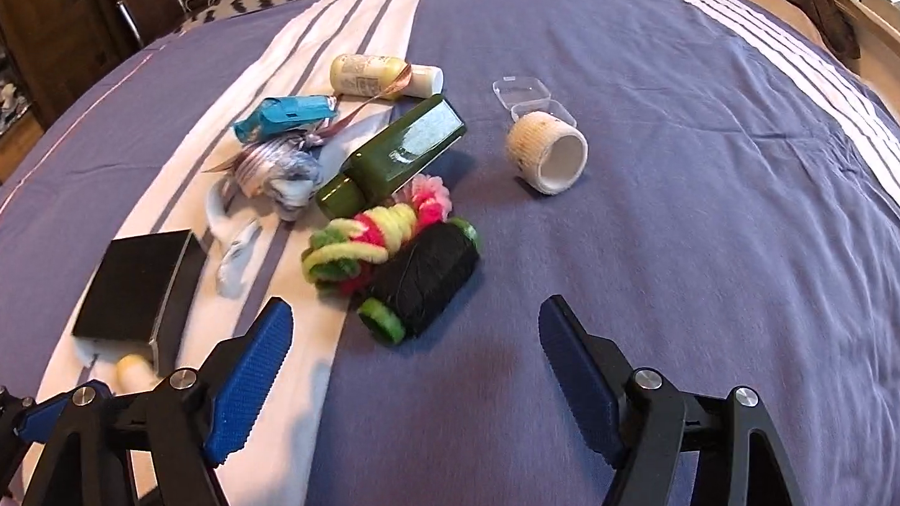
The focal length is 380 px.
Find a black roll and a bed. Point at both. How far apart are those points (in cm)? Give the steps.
Black roll: at (423, 281), depth ≈ 13.3 cm
Bed: at (631, 232), depth ≈ 15.3 cm
Difference across the image ≈ 9.6 cm
Depth difference = 15.3 - 13.3 = 2.0 cm
Total distance = √(difference across the image² + depth difference²) = √(9.6² + 2.0²) = 9.8 cm
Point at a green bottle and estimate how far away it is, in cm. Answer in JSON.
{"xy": [395, 154], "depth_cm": 17.8}
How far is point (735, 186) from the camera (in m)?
0.164
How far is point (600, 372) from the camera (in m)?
0.068
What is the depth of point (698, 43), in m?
0.315
